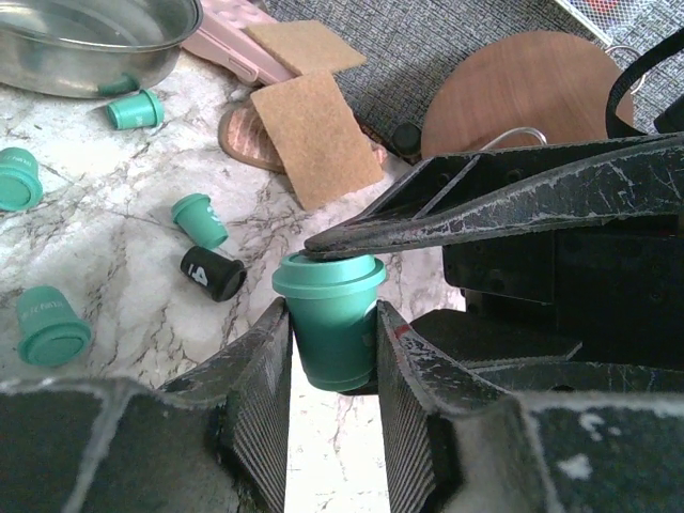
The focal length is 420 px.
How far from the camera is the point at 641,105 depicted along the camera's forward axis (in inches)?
20.88

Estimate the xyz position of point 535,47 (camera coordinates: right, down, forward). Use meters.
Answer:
(0.225, -0.244, 0.479)

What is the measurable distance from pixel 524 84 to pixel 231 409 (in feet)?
1.731

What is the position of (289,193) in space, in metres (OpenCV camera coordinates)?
(-0.057, -0.069, 0.451)

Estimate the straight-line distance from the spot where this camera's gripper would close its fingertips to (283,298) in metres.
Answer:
0.017

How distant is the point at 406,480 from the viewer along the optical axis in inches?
3.17

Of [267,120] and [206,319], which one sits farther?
[267,120]

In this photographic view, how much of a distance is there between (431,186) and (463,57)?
505mm

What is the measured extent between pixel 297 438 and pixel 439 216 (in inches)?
8.73

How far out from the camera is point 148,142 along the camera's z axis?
40.5 cm

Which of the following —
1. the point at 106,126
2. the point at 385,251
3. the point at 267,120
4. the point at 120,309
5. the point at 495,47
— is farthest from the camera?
the point at 495,47

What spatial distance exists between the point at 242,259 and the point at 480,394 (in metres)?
0.319

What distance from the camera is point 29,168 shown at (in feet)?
0.975

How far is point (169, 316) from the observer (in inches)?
11.99

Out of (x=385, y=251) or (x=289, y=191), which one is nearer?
(x=385, y=251)

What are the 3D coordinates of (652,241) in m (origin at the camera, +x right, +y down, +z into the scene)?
(0.101, -0.006, 0.135)

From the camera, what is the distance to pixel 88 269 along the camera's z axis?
29.9 centimetres

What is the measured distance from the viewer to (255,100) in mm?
457

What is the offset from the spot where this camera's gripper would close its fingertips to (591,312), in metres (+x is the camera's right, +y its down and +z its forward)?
(0.099, 0.002, 0.004)

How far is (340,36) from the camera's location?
2.063 ft

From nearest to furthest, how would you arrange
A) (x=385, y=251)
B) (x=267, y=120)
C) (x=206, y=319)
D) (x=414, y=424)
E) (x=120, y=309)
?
(x=414, y=424) < (x=385, y=251) < (x=120, y=309) < (x=206, y=319) < (x=267, y=120)

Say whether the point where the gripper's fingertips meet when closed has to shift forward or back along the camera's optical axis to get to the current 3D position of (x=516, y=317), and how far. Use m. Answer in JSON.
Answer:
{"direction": "forward", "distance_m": 0.032}

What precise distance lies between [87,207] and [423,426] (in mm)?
350

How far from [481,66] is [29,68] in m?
0.465

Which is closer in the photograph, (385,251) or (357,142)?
(385,251)

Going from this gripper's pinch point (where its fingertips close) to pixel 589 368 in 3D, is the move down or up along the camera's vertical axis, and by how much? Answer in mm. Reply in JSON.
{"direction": "down", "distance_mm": 19}

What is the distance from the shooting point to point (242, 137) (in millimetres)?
466
